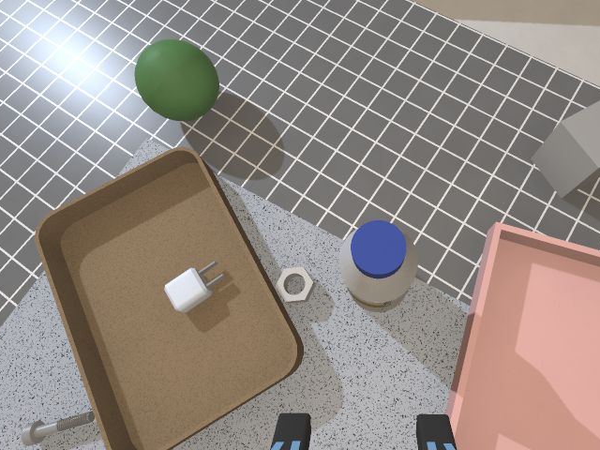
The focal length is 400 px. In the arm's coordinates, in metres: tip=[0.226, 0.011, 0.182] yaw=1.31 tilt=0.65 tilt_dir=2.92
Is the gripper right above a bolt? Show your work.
Bolt: pixel (42, 429)
Spot straight below the gripper: (371, 379)
Offset right in the picture ≈ -0.235 m
Offset up in the picture ≈ -0.036 m
Picture right, in the arm's axes = (cos(yaw), sin(yaw)) = (cos(1.31), sin(1.31)) = (0.258, 0.966)
Picture up, in the arm's axes = (-sin(yaw), cos(yaw)) = (-0.966, 0.258)
Move = offset right × picture right + offset up × picture up = -0.235 × (0.258, 0.966) + (-0.036) × (-0.966, 0.258) = (-0.026, -0.236) m
Goal = tip + move = (0.226, 0.011) + (-0.026, -0.236) = (0.200, -0.225) m
Length of the move = √((-0.026)² + (-0.236)²) = 0.237 m
Lined up (within 0.02 m)? 0.237 ≥ 0.02, so no
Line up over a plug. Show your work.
Plug: pixel (190, 288)
Spot straight below the gripper: (371, 379)
Offset right in the picture ≈ -0.137 m
Offset up in the picture ≈ 0.065 m
Picture right, in the arm's axes = (cos(yaw), sin(yaw)) = (cos(1.31), sin(1.31)) = (0.258, 0.966)
Picture up, in the arm's axes = (-sin(yaw), cos(yaw)) = (-0.966, 0.258)
Move = offset right × picture right + offset up × picture up = -0.137 × (0.258, 0.966) + 0.065 × (-0.966, 0.258) = (-0.098, -0.116) m
Goal = tip + move = (0.226, 0.011) + (-0.098, -0.116) = (0.128, -0.105) m
Length of the move = √((-0.098)² + (-0.116)²) = 0.152 m
Lined up before moving (within 0.02 m)? 0.152 ≥ 0.02, so no
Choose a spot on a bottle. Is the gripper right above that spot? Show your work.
Bottle: pixel (378, 265)
Spot straight below the gripper: (371, 379)
Offset right in the picture ≈ 0.005 m
Offset up in the picture ≈ 0.063 m
Picture right, in the arm's axes = (cos(yaw), sin(yaw)) = (cos(1.31), sin(1.31)) = (0.258, 0.966)
Picture up, in the arm's axes = (-sin(yaw), cos(yaw)) = (-0.966, 0.258)
Move = offset right × picture right + offset up × picture up = 0.005 × (0.258, 0.966) + 0.063 × (-0.966, 0.258) = (-0.060, 0.021) m
Goal = tip + move = (0.226, 0.011) + (-0.060, 0.021) = (0.166, 0.032) m
Length of the move = √((-0.060)² + 0.021²) = 0.064 m
Lined up (within 0.02 m)? 0.064 ≥ 0.02, so no
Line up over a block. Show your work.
Block: pixel (594, 142)
Spot straight below the gripper: (371, 379)
Offset right in the picture ≈ 0.159 m
Offset up in the picture ≈ 0.163 m
Picture right, in the arm's axes = (cos(yaw), sin(yaw)) = (cos(1.31), sin(1.31)) = (0.258, 0.966)
Picture up, in the arm's axes = (-sin(yaw), cos(yaw)) = (-0.966, 0.258)
Move = offset right × picture right + offset up × picture up = 0.159 × (0.258, 0.966) + 0.163 × (-0.966, 0.258) = (-0.116, 0.196) m
Goal = tip + move = (0.226, 0.011) + (-0.116, 0.196) = (0.110, 0.207) m
Length of the move = √((-0.116)² + 0.196²) = 0.228 m
Lined up before moving (within 0.02 m)? 0.228 ≥ 0.02, so no
